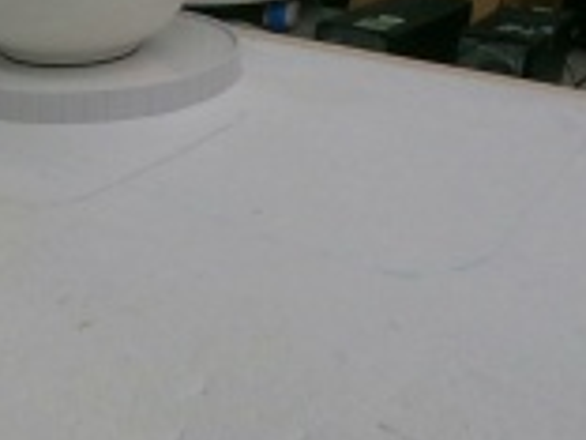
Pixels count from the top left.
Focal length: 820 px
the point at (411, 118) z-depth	38.2 centimetres.
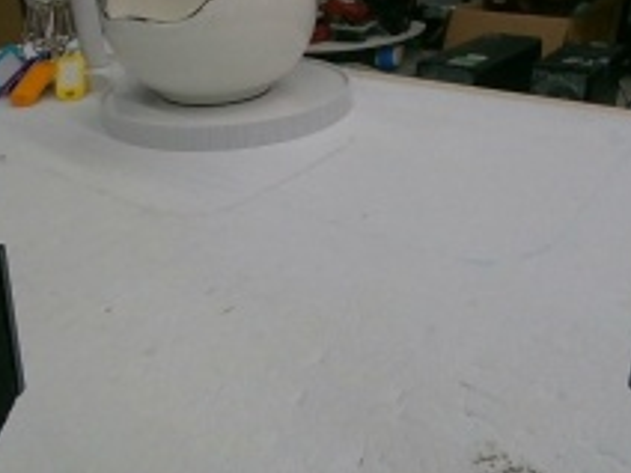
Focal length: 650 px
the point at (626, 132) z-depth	37.1 centimetres.
